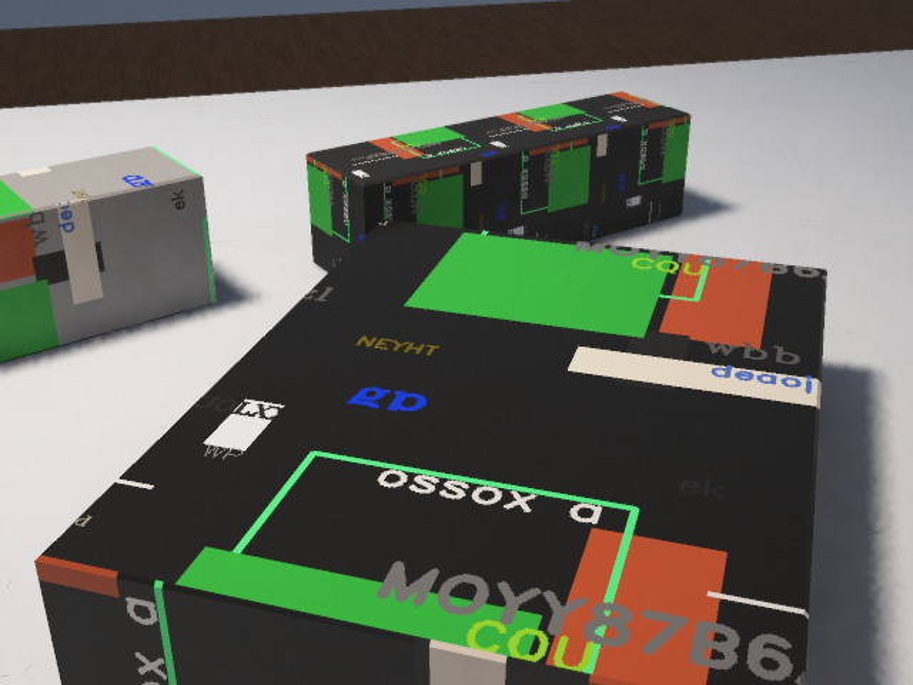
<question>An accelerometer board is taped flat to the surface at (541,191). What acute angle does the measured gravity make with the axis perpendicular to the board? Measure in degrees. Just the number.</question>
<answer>90</answer>
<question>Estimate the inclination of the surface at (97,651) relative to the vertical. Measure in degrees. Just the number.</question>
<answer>0</answer>
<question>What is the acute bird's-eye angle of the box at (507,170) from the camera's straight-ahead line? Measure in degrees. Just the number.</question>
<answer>56</answer>
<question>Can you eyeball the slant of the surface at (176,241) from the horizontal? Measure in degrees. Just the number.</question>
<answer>90</answer>
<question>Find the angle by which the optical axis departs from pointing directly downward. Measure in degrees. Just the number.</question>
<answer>63</answer>
